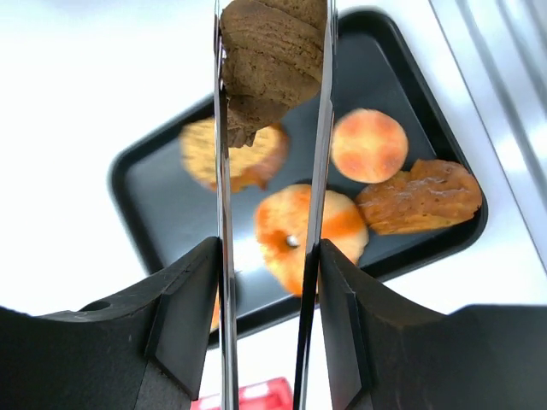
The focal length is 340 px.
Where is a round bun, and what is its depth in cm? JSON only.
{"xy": [369, 149], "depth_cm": 29.3}
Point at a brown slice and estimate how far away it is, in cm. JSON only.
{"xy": [255, 164], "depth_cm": 33.4}
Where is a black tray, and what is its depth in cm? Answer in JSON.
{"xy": [167, 211], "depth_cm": 38.8}
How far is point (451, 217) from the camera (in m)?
0.277
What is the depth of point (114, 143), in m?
0.396
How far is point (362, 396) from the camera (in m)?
0.072
